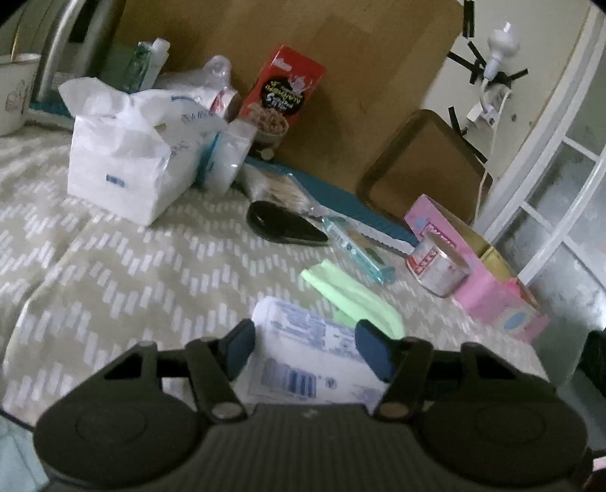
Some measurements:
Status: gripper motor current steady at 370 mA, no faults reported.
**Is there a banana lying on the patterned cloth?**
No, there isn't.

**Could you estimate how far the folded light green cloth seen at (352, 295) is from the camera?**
227 mm

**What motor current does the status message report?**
The status message reports a gripper motor current of 370 mA.

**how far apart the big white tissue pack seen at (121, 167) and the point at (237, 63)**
390 mm

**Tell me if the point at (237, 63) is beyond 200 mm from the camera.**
Yep

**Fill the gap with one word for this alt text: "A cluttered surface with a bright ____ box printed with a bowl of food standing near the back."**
Red

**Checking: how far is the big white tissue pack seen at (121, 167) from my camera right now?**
144 mm

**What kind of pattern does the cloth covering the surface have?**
It has rows of short, pale slanted dashes on a darker beige background.

